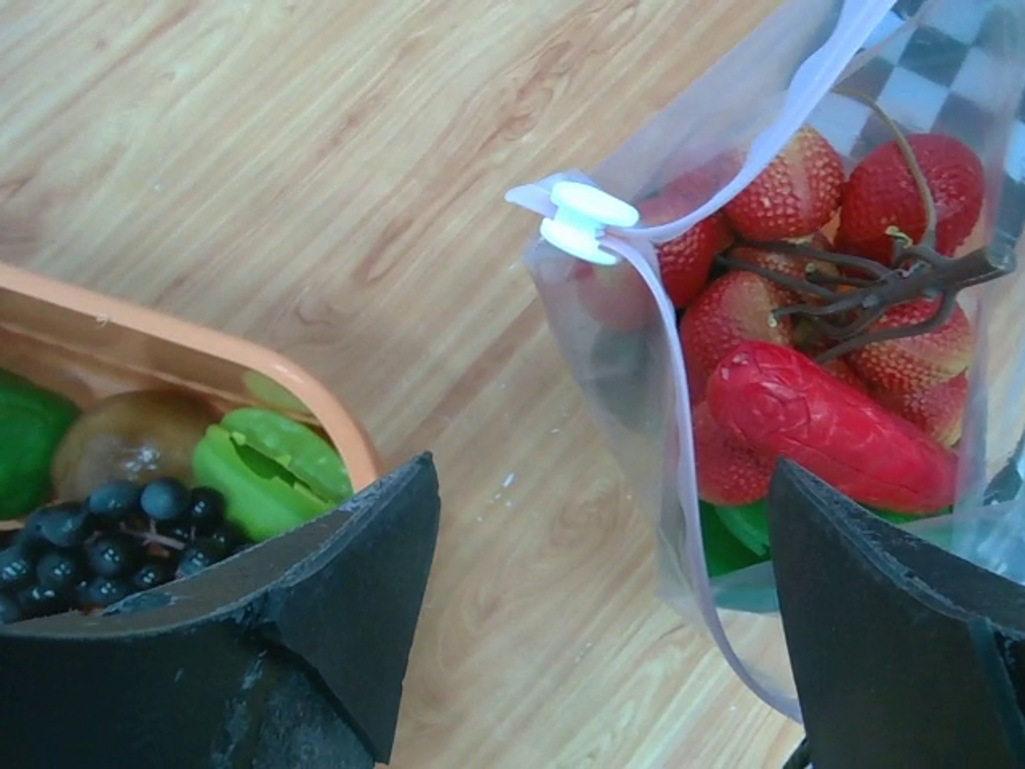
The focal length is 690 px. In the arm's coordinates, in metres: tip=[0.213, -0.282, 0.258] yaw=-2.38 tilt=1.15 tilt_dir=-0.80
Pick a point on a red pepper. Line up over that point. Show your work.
Red pepper: at (783, 404)
Going straight down, the gripper lands at: (607, 536)
Offset right in the picture ≈ 0.045 m
Offset up in the picture ≈ 0.022 m
Picture right, in the arm's axes = (cos(yaw), sin(yaw)) = (cos(-2.38), sin(-2.38)) = (-0.724, -0.690)
Picture up, in the arm's axes = (-sin(yaw), cos(yaw)) = (0.690, -0.724)
Move = offset right · picture right + offset up · picture up = 0.045 · (-0.724, -0.690) + 0.022 · (0.690, -0.724) = (-0.017, -0.047) m
Target = tip + move = (0.213, -0.282) + (-0.017, -0.047) = (0.196, -0.329) m
Distance to move = √((-0.017)² + (-0.047)²) = 0.050 m
Lined up before the move (within 0.02 m)? 0.050 ≥ 0.02, so no
